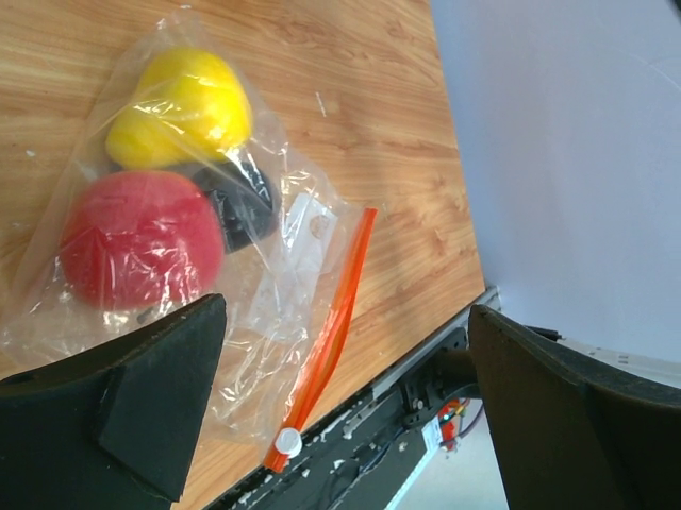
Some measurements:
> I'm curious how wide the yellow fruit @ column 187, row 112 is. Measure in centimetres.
7.0 centimetres
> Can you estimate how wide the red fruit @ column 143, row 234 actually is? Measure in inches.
3.0 inches
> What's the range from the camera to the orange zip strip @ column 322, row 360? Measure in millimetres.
291 millimetres
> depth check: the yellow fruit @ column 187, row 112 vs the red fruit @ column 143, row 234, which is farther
the yellow fruit
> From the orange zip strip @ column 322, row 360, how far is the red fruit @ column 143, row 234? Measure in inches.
6.0 inches
